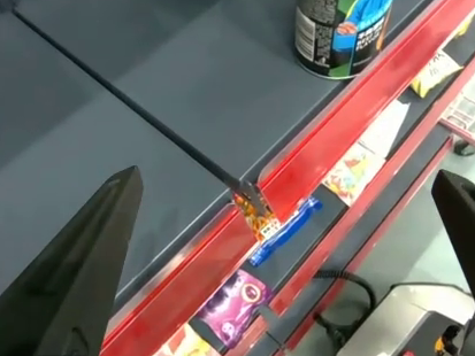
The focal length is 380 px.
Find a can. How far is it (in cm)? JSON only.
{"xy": [343, 12], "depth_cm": 23.2}
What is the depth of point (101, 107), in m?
0.283
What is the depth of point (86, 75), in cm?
29.9
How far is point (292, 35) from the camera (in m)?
0.303
